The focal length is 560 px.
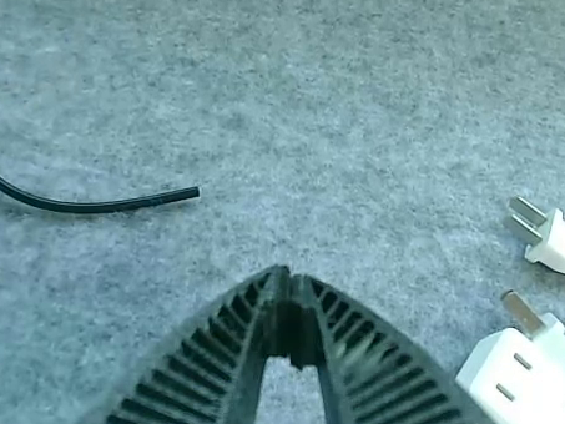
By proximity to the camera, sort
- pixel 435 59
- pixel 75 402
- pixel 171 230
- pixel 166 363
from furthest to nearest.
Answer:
pixel 435 59, pixel 171 230, pixel 75 402, pixel 166 363

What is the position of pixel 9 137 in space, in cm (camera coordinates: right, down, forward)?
(-9.8, -2.7, 21.4)

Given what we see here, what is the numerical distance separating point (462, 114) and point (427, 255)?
0.080m

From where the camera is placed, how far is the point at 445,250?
8.54 inches

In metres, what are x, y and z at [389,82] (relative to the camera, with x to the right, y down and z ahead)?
(0.050, -0.061, 0.259)

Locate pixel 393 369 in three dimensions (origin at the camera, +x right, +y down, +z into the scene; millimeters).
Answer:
(19, 27, 97)

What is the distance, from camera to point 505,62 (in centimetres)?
27.9

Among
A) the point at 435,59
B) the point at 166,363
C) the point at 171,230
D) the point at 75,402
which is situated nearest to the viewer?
the point at 166,363

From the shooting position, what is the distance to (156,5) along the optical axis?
0.260 meters

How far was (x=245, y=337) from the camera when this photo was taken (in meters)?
0.109

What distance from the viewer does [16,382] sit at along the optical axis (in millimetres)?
173

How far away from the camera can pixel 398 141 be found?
24.1 centimetres

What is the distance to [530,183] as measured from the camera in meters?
0.240

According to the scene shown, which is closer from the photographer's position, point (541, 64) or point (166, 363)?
point (166, 363)

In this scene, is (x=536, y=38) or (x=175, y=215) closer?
(x=175, y=215)

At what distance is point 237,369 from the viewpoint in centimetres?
10.0

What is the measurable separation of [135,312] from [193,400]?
0.327ft

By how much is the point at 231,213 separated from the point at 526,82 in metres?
0.170

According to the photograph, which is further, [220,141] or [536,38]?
[536,38]

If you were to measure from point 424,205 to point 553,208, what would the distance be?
0.060 m

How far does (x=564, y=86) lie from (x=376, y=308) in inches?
6.63

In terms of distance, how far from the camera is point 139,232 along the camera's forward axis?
202 mm

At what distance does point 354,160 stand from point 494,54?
0.366 feet
